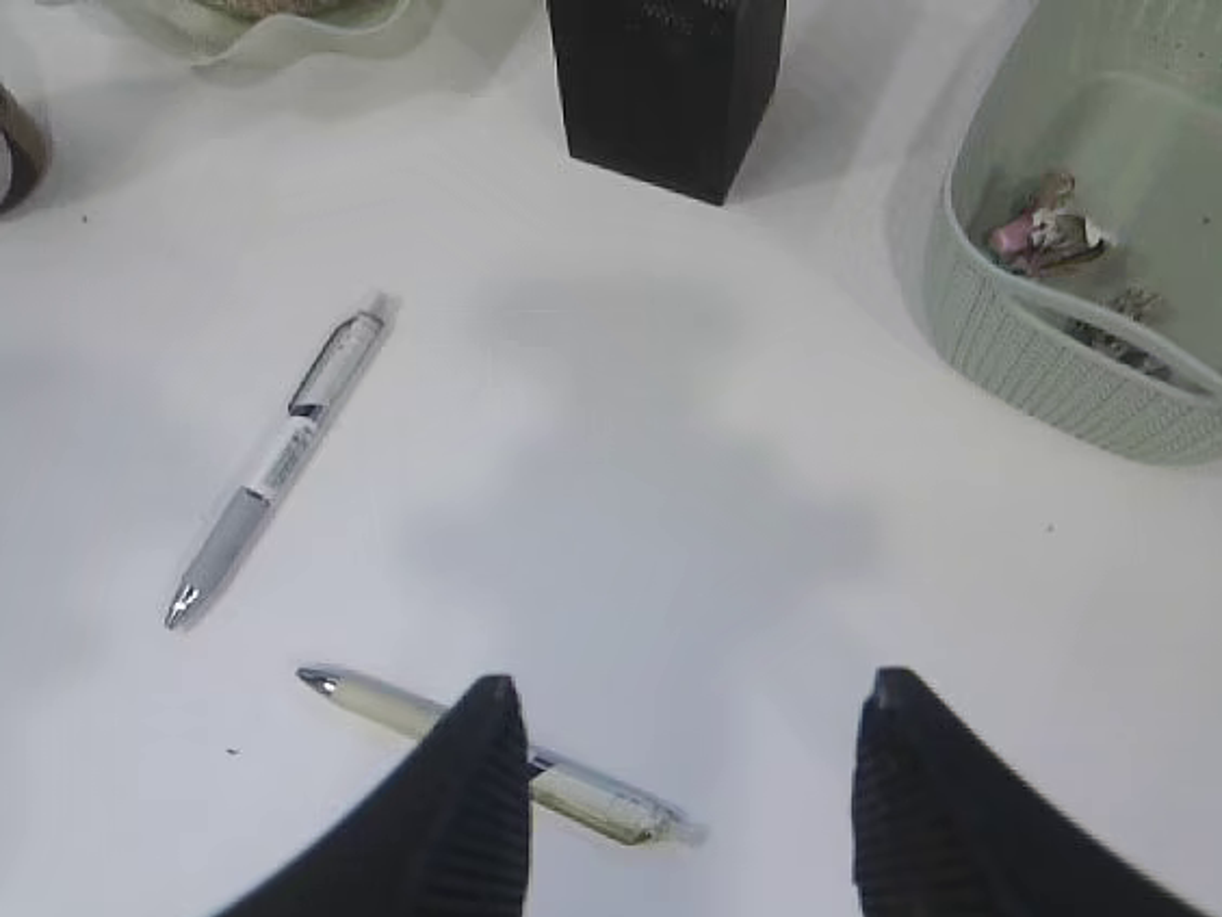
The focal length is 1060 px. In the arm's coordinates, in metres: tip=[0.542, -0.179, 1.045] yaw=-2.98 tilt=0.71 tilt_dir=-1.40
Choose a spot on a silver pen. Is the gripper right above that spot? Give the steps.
Silver pen: pixel (278, 460)
Where the gripper would land: (681, 760)
Gap right in the picture: about -0.149 m
Gap up in the picture: about 0.110 m
Picture right, in the arm's axes = (cos(yaw), sin(yaw)) = (cos(-2.98), sin(-2.98)) = (-0.987, -0.161)
Picture up, in the arm's axes = (-sin(yaw), cos(yaw)) = (0.161, -0.987)
Move = gap right * picture right + gap up * picture up = -0.149 * (-0.987, -0.161) + 0.110 * (0.161, -0.987) = (0.165, -0.085) m
Target = tip + move = (0.542, -0.179) + (0.165, -0.085) = (0.707, -0.264) m
Length of the move = sqrt(0.165^2 + (-0.085)^2) = 0.186 m
Lined up (within 0.02 m)? 0.186 >= 0.02, so no
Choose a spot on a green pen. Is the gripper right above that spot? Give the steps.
Green pen: pixel (391, 707)
Where the gripper would land: (681, 760)
Gap right in the picture: about -0.100 m
Gap up in the picture: about 0.019 m
Picture right, in the arm's axes = (cos(yaw), sin(yaw)) = (cos(-2.98), sin(-2.98)) = (-0.987, -0.161)
Picture up, in the arm's axes = (-sin(yaw), cos(yaw)) = (0.161, -0.987)
Move = gap right * picture right + gap up * picture up = -0.100 * (-0.987, -0.161) + 0.019 * (0.161, -0.987) = (0.102, -0.003) m
Target = tip + move = (0.542, -0.179) + (0.102, -0.003) = (0.644, -0.182) m
Length of the move = sqrt(0.102^2 + (-0.003)^2) = 0.102 m
Lined up (within 0.02 m)? 0.102 >= 0.02, so no
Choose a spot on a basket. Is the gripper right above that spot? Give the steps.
Basket: pixel (1021, 360)
Where the gripper would land: (681, 760)
Gap right in the picture: about 0.118 m
Gap up in the picture: about 0.133 m
Picture right, in the arm's axes = (cos(yaw), sin(yaw)) = (cos(-2.98), sin(-2.98)) = (-0.987, -0.161)
Picture up, in the arm's axes = (-sin(yaw), cos(yaw)) = (0.161, -0.987)
Move = gap right * picture right + gap up * picture up = 0.118 * (-0.987, -0.161) + 0.133 * (0.161, -0.987) = (-0.095, -0.150) m
Target = tip + move = (0.542, -0.179) + (-0.095, -0.150) = (0.447, -0.329) m
Length of the move = sqrt((-0.095)^2 + (-0.150)^2) = 0.178 m
Lined up (within 0.02 m)? 0.178 >= 0.02, so no
